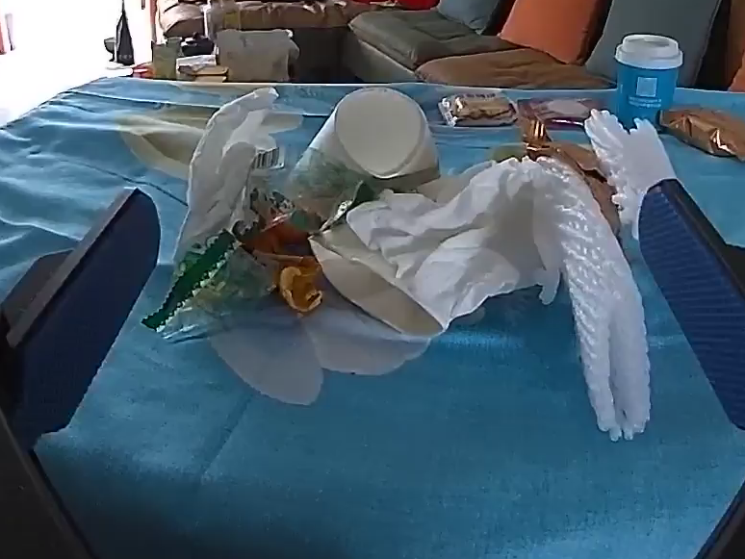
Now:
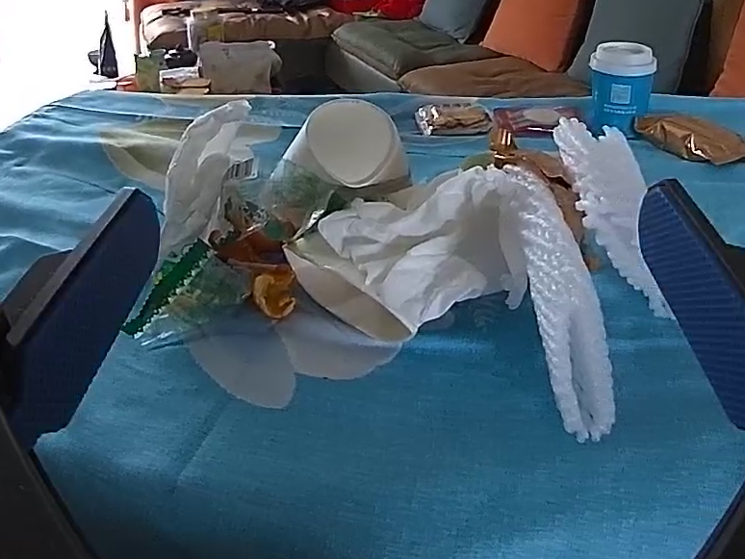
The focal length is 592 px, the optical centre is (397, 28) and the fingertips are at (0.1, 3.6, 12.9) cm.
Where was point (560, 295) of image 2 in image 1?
[602, 290]
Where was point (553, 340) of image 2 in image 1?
[592, 335]
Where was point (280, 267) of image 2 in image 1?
[306, 260]
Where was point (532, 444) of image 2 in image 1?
[563, 441]
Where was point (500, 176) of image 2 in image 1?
[534, 168]
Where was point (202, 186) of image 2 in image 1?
[227, 175]
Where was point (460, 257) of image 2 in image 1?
[493, 250]
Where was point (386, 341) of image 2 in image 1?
[415, 335]
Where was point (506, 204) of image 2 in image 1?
[541, 197]
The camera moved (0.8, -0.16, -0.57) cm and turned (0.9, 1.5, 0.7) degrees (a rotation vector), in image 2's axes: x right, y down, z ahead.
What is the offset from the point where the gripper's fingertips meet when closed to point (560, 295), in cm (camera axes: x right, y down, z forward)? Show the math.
Same point in image 1: (602, 290)
Lens distortion: too large to triangulate
Depth ~ 18.1 cm
Right of the camera ~ 5.6 cm
Down from the camera ~ 9.1 cm
Offset = (right, down, depth) - fingertips = (5.6, 9.1, 18.1) - (0.1, 3.6, 12.9) = (5.5, 5.5, 5.2) cm
Would the fingertips close on that exact spot? no
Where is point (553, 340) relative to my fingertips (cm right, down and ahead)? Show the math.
Same point in image 1: (592, 335)
Lens distortion: too large to triangulate
Depth ~ 17.3 cm
Right of the camera ~ 5.2 cm
Down from the camera ~ 10.4 cm
Offset = (right, down, depth) - fingertips = (5.2, 10.4, 17.3) - (0.1, 3.6, 12.9) = (5.1, 6.8, 4.4) cm
Would the fingertips close on that exact spot? no
